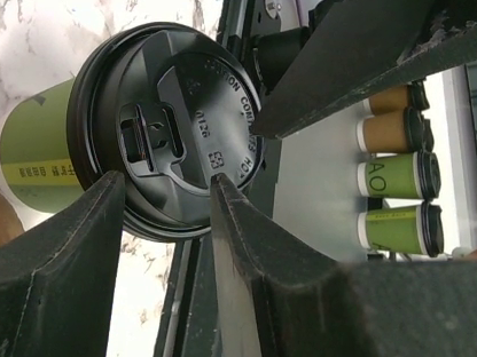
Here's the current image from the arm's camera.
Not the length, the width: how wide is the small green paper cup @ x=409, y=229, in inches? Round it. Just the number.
3

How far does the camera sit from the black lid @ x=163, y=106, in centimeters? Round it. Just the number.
17

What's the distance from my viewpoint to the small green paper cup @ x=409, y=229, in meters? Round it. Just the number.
0.70

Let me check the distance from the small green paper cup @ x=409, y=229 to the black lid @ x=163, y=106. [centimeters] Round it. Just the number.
67

